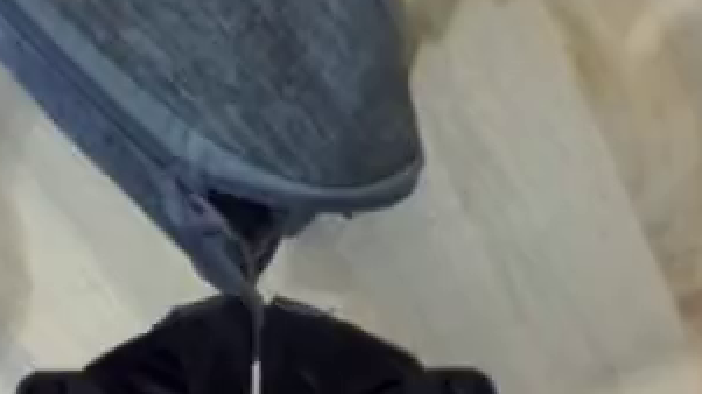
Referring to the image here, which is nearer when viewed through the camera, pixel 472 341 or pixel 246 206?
pixel 246 206

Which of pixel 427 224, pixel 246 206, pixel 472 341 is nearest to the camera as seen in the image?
pixel 246 206

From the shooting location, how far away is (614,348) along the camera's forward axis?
303mm

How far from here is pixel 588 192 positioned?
0.906ft

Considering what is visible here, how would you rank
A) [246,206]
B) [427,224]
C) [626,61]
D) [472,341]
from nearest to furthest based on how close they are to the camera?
[246,206], [626,61], [427,224], [472,341]

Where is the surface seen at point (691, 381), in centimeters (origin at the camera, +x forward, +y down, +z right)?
(30.7, 6.4, 11.7)

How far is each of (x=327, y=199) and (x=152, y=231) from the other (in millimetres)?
103

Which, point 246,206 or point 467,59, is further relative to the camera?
point 467,59

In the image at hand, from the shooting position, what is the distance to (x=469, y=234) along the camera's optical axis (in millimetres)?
286

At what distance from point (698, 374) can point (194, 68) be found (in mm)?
207

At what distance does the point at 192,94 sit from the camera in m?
0.203

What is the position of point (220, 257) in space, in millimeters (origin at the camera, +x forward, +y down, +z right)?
(206, 15, -32)

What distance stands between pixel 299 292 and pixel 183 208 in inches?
4.02

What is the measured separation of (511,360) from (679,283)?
0.199 feet

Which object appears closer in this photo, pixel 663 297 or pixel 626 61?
pixel 626 61

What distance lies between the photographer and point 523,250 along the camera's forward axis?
0.943ft

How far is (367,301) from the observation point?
30.3cm

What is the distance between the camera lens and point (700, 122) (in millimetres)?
263

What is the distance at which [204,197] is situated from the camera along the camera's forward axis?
0.676ft

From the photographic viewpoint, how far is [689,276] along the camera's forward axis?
287 millimetres

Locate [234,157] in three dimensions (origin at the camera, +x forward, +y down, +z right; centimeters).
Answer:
(20.4, -0.9, -2.8)

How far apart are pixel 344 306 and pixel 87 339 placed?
0.340ft

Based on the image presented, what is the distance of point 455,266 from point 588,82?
0.240 ft
